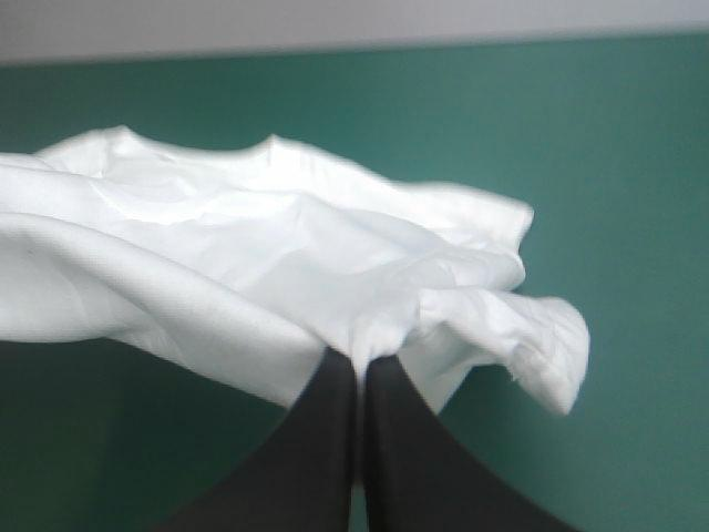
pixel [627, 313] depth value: 34.1 centimetres
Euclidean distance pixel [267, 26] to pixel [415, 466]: 49.4 centimetres
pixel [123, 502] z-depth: 37.0 centimetres
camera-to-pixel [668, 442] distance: 31.2 centimetres
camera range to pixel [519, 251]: 37.0 centimetres
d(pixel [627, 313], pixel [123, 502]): 35.0 centimetres
